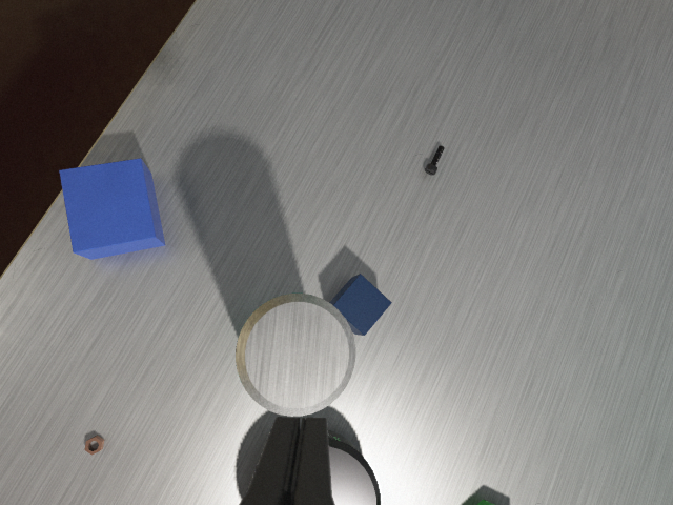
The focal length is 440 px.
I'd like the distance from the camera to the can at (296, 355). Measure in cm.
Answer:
roughly 19.0cm
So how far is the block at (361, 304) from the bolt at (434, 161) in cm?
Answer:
roughly 13.7cm
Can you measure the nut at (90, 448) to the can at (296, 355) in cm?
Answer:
roughly 19.0cm
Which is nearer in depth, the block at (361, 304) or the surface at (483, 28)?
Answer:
the block at (361, 304)
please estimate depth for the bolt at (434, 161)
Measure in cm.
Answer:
roughly 35.7cm
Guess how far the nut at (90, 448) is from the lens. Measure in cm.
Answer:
roughly 28.6cm
